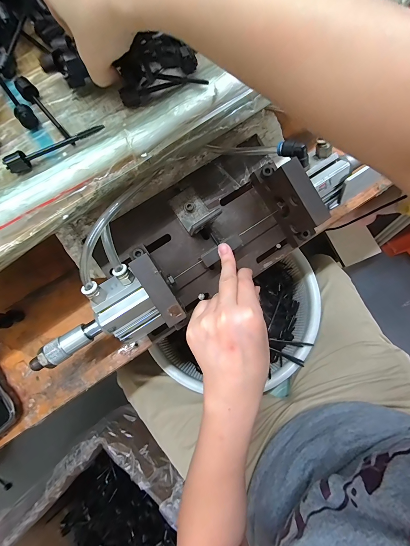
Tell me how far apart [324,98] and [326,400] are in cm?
41.2

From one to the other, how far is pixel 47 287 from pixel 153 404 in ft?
0.90

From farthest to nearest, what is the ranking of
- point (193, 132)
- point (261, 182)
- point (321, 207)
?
point (261, 182)
point (321, 207)
point (193, 132)

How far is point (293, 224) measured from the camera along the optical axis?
291mm

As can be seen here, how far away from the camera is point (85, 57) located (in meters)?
0.20

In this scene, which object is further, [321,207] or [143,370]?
[143,370]

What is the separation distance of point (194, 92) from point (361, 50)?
0.14 m

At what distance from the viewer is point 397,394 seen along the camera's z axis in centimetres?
38.1

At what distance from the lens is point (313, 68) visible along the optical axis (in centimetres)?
13.0

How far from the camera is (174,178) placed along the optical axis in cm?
31.8

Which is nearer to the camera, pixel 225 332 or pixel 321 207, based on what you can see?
pixel 225 332

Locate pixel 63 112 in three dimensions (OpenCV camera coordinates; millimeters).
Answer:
(-134, -152, 240)

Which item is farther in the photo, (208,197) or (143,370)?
(143,370)

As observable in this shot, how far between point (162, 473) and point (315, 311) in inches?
18.48

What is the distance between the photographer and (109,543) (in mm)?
592

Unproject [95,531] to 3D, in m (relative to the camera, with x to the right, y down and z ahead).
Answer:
(-0.261, 0.615, 0.604)

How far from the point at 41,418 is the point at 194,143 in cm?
35.3

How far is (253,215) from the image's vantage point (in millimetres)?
316

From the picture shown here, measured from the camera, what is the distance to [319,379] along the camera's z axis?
0.45m

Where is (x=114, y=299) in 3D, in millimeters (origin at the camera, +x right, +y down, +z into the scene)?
(-86, 25, 240)

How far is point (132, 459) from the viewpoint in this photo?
51.7 centimetres

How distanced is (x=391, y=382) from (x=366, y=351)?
5.5 centimetres

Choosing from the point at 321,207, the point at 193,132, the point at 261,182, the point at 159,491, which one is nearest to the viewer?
the point at 193,132
